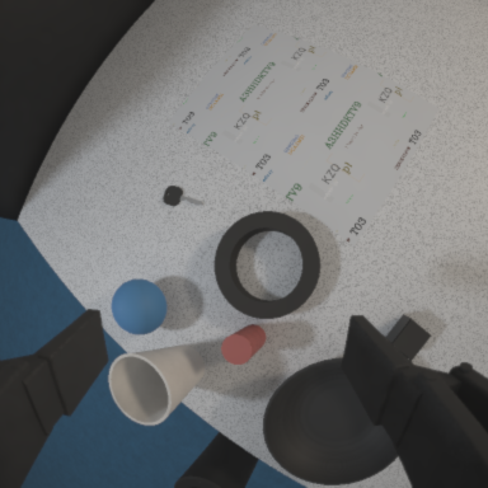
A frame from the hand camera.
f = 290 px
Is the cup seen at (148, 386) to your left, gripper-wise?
yes
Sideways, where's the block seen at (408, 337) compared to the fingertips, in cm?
right 16.8
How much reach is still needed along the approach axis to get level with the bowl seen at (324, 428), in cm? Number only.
12.2
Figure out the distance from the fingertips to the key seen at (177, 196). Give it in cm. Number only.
27.2
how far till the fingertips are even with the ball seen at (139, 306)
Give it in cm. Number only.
17.1
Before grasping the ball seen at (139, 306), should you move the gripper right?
no
